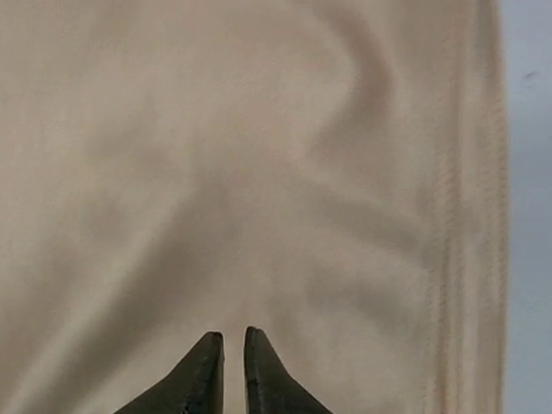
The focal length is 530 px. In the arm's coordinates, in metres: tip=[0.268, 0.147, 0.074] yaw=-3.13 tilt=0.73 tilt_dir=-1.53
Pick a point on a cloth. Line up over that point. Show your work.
Cloth: pixel (100, 159)
Going straight down, the gripper lands at: (242, 310)
Gap right in the picture ≈ -0.049 m
Gap up in the picture ≈ 0.056 m
Picture right, in the arm's axes = (cos(yaw), sin(yaw)) = (cos(-3.13), sin(-3.13)) = (-1.000, -0.012)
Picture up, in the arm's axes = (-sin(yaw), cos(yaw)) = (0.012, -1.000)
Move = gap right · picture right + gap up · picture up = -0.049 · (-1.000, -0.012) + 0.056 · (0.012, -1.000) = (0.050, -0.055) m
Target = tip + move = (0.268, 0.147) + (0.050, -0.055) = (0.318, 0.092) m
Distance to move = √(0.050² + (-0.055)²) = 0.074 m
Lined up to begin with (within 0.02 m)? 0.074 ≥ 0.02, so no
